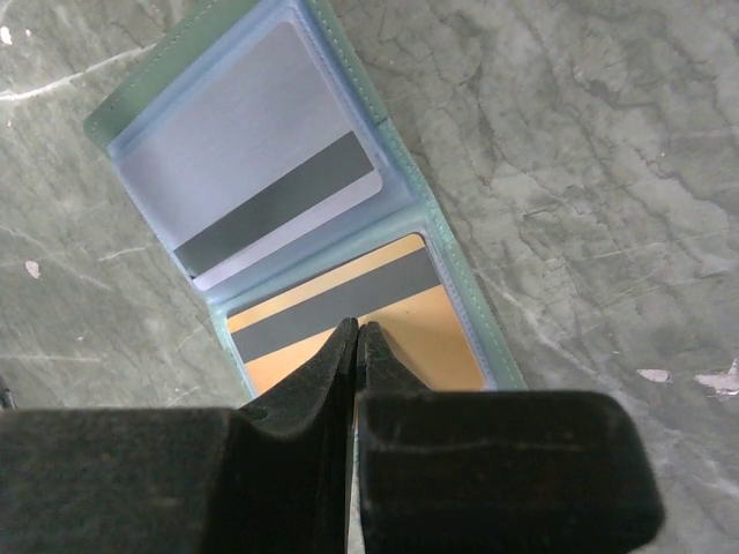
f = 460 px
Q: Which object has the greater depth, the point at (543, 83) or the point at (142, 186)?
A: the point at (142, 186)
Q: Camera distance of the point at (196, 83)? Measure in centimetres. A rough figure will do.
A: 16 centimeters
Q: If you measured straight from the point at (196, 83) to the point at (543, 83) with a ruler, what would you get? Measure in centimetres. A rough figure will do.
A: 11 centimeters
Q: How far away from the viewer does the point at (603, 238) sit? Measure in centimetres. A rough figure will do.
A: 13 centimeters
